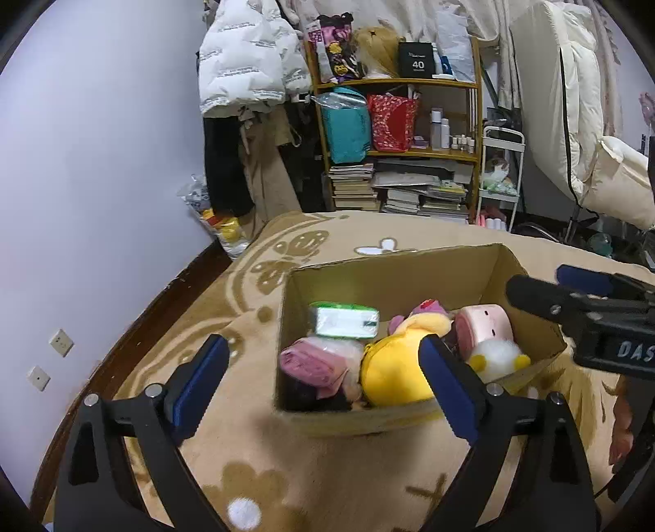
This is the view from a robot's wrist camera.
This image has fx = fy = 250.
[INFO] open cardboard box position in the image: (401,287)
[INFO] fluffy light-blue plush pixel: Not in view
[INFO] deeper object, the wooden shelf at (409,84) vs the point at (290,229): The wooden shelf at (409,84)
